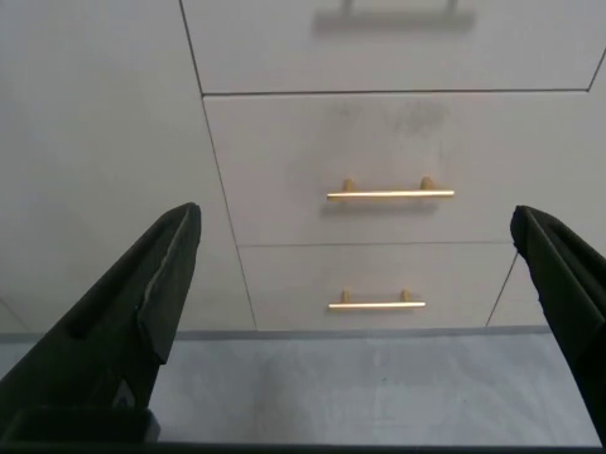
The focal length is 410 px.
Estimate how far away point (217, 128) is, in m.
0.432
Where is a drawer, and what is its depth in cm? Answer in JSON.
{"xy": [275, 46], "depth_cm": 37.4}
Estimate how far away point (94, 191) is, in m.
0.495
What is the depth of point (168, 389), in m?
0.743
